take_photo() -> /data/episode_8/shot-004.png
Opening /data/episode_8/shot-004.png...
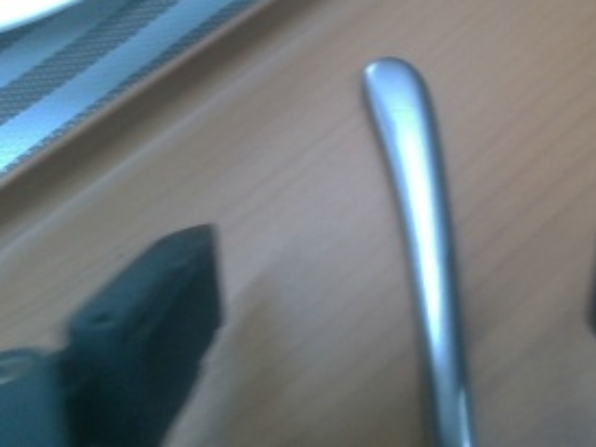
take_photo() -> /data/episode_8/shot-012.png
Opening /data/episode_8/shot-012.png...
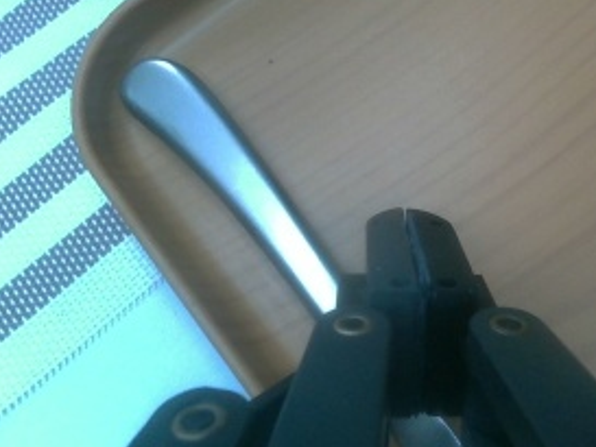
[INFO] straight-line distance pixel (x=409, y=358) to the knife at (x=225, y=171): 6.8 centimetres.
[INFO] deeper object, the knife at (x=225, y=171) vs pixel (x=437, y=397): The knife at (x=225, y=171).
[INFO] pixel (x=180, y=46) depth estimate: 13.4 centimetres.
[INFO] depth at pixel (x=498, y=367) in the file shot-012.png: 6.0 centimetres.
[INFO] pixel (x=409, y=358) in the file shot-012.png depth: 7.6 centimetres.
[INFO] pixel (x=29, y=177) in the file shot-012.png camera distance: 13.8 centimetres.
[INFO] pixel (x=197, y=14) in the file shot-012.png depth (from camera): 13.4 centimetres.
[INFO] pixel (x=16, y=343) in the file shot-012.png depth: 12.9 centimetres.
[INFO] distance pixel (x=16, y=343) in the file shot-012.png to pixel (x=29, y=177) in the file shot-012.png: 4.4 centimetres.
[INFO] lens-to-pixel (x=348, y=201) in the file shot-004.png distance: 13.2 centimetres.
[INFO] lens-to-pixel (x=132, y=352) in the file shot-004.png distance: 6.7 centimetres.
